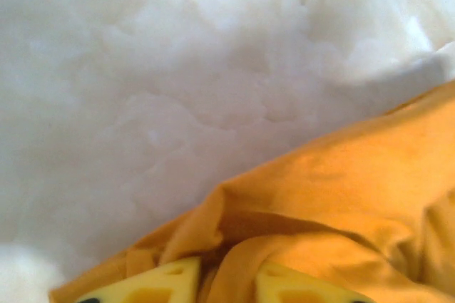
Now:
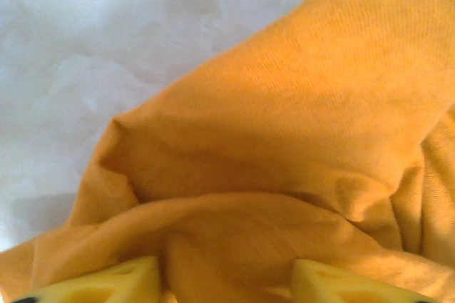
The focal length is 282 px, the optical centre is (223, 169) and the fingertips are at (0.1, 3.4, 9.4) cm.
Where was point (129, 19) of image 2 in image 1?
[196, 68]
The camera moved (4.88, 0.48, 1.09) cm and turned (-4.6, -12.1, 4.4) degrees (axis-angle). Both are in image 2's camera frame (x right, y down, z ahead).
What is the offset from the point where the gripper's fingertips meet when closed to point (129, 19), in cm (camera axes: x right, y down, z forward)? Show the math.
Match in image 1: (196, 68)
Lens distortion: small
Without the rotation = (196, 68) rotated by (4.6, 12.1, -4.4) degrees = (247, 42)
Shift in x = 247 - 129 = 118 px
Pixels from centre = 247 - 223 = 24 px
Depth = (focal length * move right - pixels from centre * move ahead) / shift = (282 * 4.88 - 24 * 1.09) / 118 = (1376.16 - 26.16) / 118 = 1350 / 118 = 11.4 cm
Right of the camera = (x - centre x) * depth / focal length = (129 - 223) * 11.4 / 282 = -3.8 cm
Down from the camera = (y - centre y) * depth / focal length = (19 - 169) * 11.4 / 282 = -6.1 cm
Offset = (right, down, depth) - fingertips = (-3.8, -6.1, 11.4) - (0.1, 3.4, 9.4) = (-3.9, -9.5, 2.0) cm
If I closed now, would that point be between the fingertips? no
